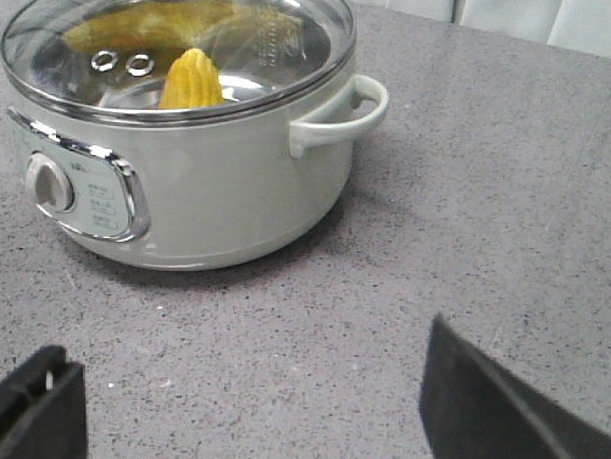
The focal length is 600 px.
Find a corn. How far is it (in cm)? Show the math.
Location: (190, 87)
Endpoints: (166, 81), (218, 74)
Span in the image = √((218 - 166)² + (81 - 74)²) = 52 px
Real span ≈ 4.1 cm
Distance = focal length × real span / span in the image = 600 × 4.1 / 52 = 47.3 cm
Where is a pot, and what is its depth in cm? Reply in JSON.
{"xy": [205, 187], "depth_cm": 35.3}
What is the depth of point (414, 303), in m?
0.400
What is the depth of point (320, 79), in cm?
35.1
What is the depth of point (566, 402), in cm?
34.3
